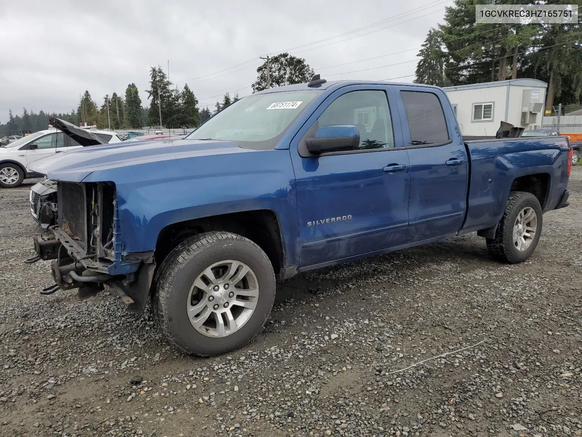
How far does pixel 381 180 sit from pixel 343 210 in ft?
1.56

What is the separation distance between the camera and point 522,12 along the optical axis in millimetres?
39062

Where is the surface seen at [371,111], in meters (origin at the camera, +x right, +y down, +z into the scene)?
(0.71, -0.94, 3.78)

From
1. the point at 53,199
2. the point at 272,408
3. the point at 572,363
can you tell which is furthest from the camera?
the point at 53,199

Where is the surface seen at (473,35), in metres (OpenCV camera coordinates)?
(17.86, -17.86, 41.84)

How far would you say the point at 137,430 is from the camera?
2.26 m

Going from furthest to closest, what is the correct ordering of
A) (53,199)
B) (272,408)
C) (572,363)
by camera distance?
(53,199), (572,363), (272,408)

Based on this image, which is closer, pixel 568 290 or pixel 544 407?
pixel 544 407

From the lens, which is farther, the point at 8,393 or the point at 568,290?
the point at 568,290

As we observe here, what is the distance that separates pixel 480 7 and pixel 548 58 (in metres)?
8.35

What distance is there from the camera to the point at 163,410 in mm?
2428

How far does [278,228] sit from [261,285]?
1.42 ft

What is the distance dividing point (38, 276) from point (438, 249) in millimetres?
4854

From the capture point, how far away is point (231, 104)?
14.9ft

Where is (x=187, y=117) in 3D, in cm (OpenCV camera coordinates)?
(-1764, -1710, 7262)

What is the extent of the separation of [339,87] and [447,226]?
70.0 inches

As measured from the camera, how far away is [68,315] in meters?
3.65

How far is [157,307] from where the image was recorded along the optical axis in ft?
8.99

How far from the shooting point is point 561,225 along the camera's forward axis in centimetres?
711

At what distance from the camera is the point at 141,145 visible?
338cm

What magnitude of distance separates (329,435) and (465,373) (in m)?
1.08

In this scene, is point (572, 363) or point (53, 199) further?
point (53, 199)

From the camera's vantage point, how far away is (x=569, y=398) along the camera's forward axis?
2516 millimetres
